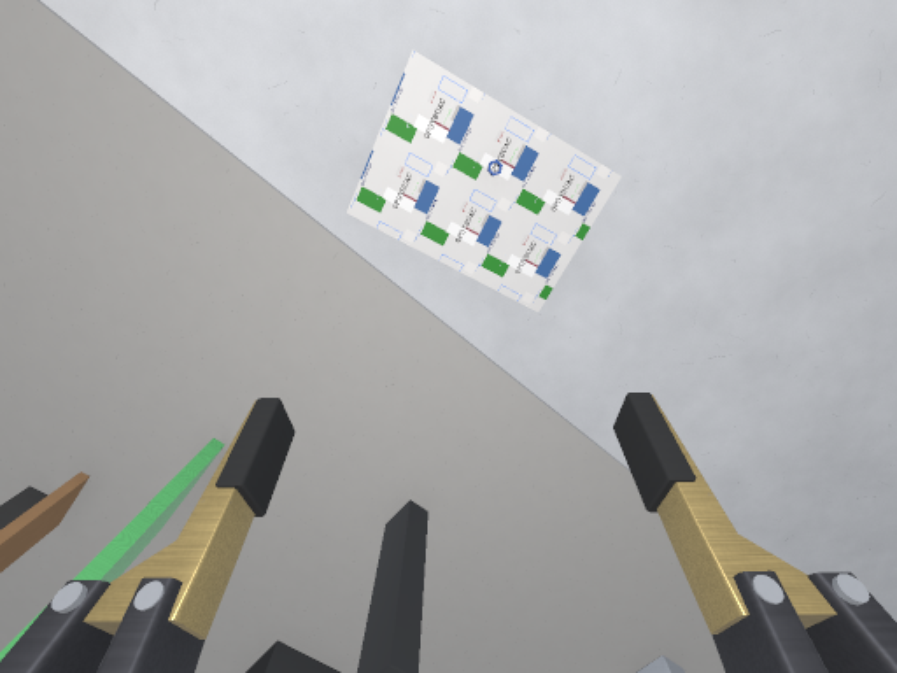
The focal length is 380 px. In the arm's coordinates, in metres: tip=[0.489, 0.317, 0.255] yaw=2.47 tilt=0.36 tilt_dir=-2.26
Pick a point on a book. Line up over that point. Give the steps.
Book: at (470, 205)
Spot straight below the gripper: (449, 278)
Gap right in the picture ≈ 0.017 m
Gap up in the picture ≈ 0.057 m
Picture right, in the arm's axes = (cos(yaw), sin(yaw)) = (cos(2.47), sin(2.47)) = (-0.783, 0.622)
Picture up, in the arm's axes = (-sin(yaw), cos(yaw)) = (-0.622, -0.783)
Move = gap right × picture right + gap up × picture up = 0.017 × (-0.783, 0.622) + 0.057 × (-0.622, -0.783) = (-0.049, -0.034) m
Goal = tip + move = (0.489, 0.317) + (-0.049, -0.034) = (0.440, 0.283) m
Length of the move = √((-0.049)² + (-0.034)²) = 0.060 m
Lined up to begin with (within 0.02 m)? 0.060 ≥ 0.02, so no
